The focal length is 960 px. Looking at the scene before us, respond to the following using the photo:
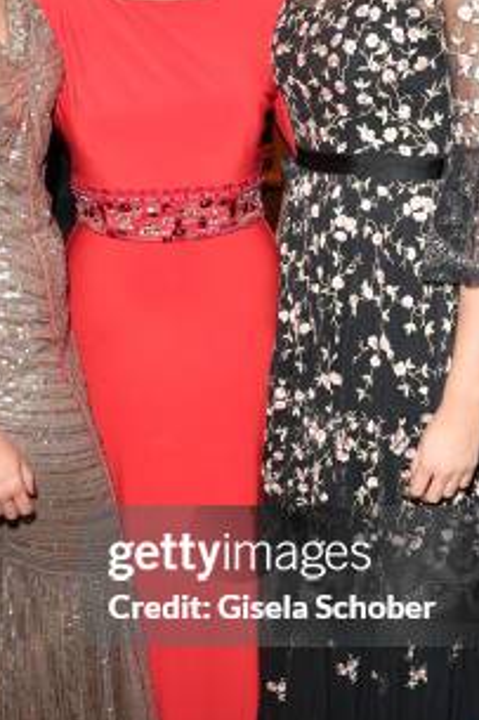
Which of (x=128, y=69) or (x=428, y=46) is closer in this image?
(x=428, y=46)

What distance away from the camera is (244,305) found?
186 cm

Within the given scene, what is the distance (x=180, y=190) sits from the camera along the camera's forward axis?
5.85 feet

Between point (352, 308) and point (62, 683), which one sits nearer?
point (352, 308)

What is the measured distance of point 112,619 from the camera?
1.91m

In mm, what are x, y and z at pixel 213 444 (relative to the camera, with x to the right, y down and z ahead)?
(-53, 169, 1929)

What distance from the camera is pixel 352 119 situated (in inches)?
58.5

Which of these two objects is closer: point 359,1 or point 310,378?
point 359,1

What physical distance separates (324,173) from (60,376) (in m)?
0.60

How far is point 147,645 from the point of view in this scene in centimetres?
203

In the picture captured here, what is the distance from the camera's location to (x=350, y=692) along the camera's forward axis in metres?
1.73

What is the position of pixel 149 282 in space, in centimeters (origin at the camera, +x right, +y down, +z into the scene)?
(-17, -15, 181)

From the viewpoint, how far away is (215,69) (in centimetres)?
178

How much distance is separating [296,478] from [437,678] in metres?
0.41

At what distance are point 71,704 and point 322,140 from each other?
1.20 m

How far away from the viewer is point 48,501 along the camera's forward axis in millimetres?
1767

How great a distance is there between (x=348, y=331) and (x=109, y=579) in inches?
28.1

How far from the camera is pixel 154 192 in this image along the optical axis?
1.78 meters

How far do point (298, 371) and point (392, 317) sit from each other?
0.23 metres

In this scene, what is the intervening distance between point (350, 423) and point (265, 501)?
29cm

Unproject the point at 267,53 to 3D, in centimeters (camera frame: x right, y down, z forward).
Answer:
(5, -57, 179)
